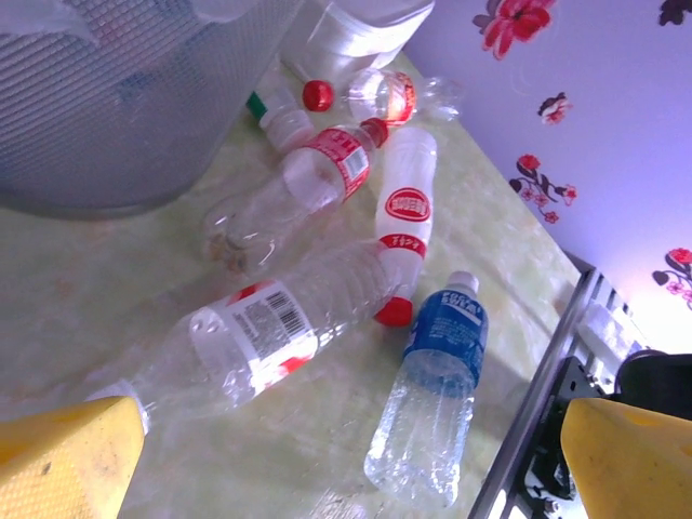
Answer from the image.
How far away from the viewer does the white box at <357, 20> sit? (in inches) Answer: 16.4 inches or so.
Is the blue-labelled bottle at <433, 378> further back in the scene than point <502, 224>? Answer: No.
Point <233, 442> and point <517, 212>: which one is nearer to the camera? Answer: Point <233, 442> is in front.
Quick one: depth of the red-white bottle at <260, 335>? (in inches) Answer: I'd say 9.6 inches.
